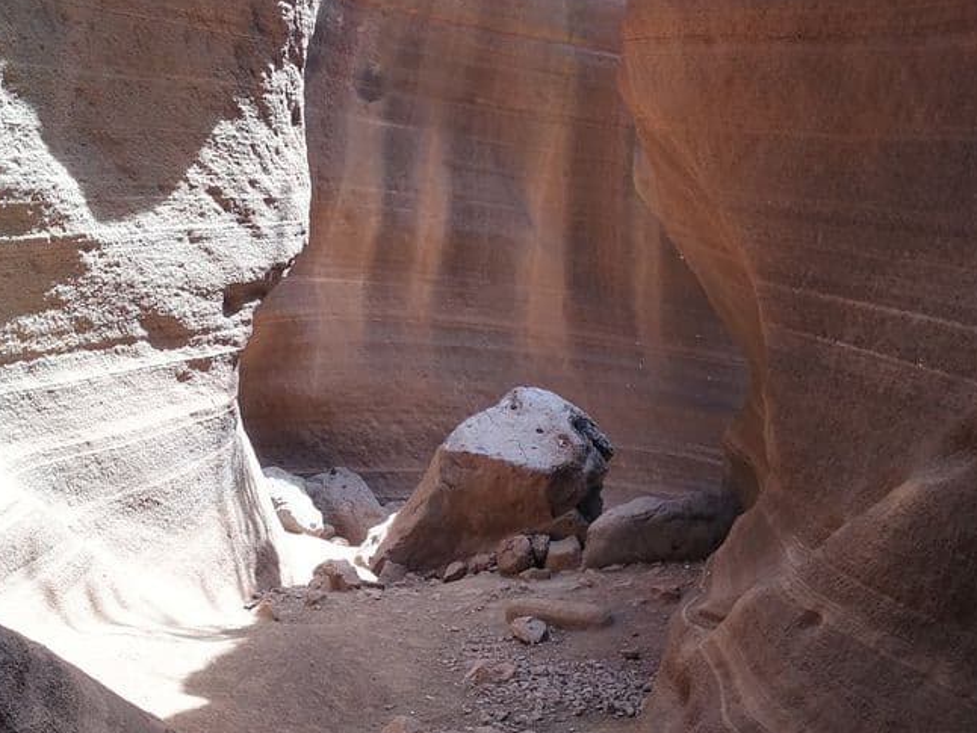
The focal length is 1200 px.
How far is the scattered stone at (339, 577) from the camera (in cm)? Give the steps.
Endpoints: (310, 581), (377, 581)
Actual span ≈ 34.6 cm
Span in the image = 377 − 310 = 67 px
Depth = focal length × actual span / span in the image = 1200 × 34.6 / 67 = 619.7 cm
